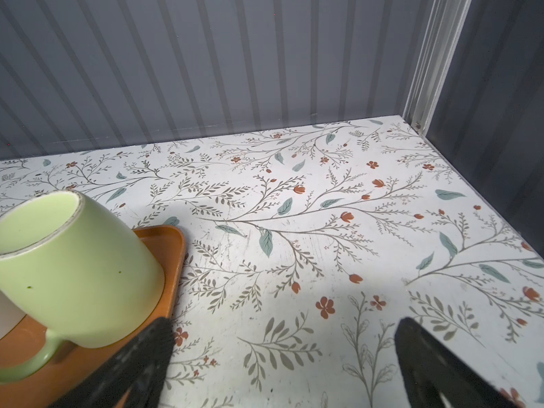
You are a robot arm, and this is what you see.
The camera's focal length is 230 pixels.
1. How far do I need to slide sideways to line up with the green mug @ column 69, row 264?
139 millimetres left, approximately.
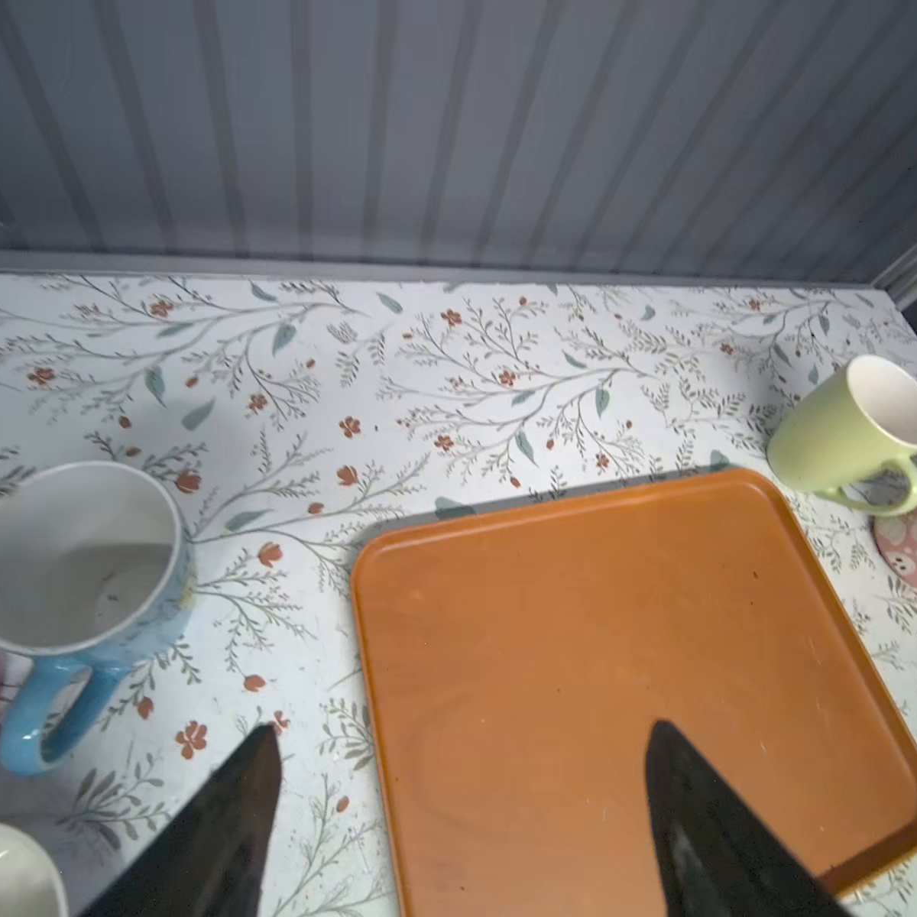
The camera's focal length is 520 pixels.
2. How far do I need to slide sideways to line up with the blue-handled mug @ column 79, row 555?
205 millimetres left, approximately.
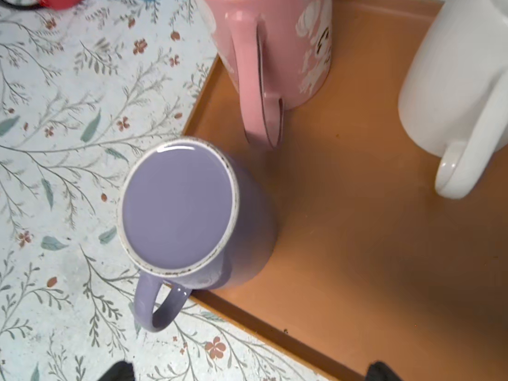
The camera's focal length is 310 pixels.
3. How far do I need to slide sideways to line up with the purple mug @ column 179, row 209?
41 millimetres left, approximately.
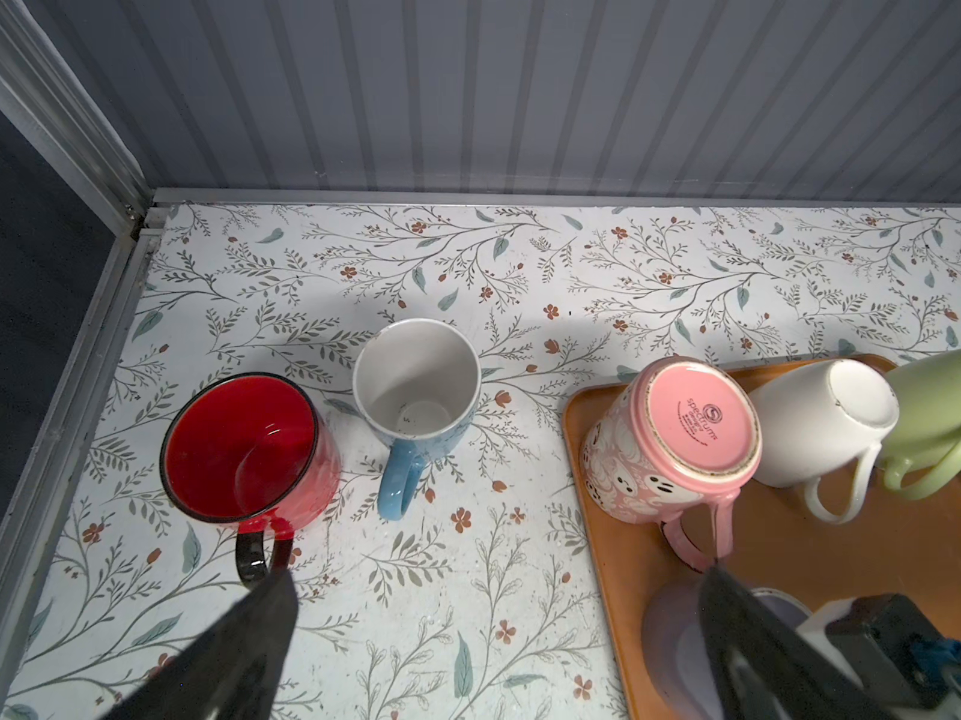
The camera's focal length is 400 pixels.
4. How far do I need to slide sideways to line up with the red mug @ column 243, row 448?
194 millimetres left, approximately.
